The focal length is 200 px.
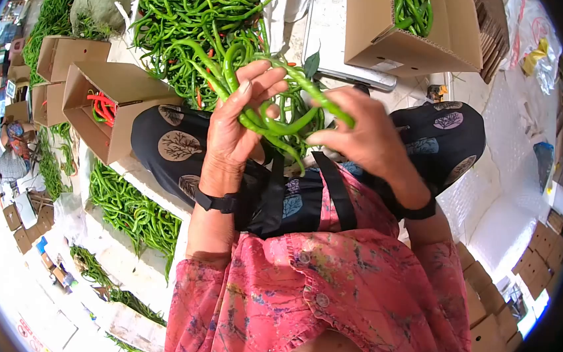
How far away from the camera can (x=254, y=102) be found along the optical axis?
0.265 metres

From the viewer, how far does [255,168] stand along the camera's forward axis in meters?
0.412

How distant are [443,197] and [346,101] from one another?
646 mm

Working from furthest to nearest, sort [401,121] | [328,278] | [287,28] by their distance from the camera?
[287,28], [401,121], [328,278]

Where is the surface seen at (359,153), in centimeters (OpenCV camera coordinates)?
(8.6, -2.4, 21.2)

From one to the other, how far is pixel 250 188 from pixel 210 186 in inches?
3.13

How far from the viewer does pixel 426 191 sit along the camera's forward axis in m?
0.217

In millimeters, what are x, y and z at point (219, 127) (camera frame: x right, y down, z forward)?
(-75, -58, 234)

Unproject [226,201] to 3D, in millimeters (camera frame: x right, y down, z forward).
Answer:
(-82, 40, 297)

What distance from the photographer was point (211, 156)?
0.860 ft

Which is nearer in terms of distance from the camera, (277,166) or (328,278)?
(328,278)

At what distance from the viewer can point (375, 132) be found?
0.199 meters

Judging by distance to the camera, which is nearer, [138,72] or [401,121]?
[401,121]

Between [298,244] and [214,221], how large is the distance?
0.138 m

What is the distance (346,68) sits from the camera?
0.488 metres

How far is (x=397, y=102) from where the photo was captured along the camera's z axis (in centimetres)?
58.8

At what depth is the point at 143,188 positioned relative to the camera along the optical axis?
52.1 cm

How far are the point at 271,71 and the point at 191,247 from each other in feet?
0.989

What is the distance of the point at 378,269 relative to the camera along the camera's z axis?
206 mm

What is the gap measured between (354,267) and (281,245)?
100 mm

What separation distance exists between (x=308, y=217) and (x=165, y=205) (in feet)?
1.416

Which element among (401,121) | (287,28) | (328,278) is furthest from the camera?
(287,28)
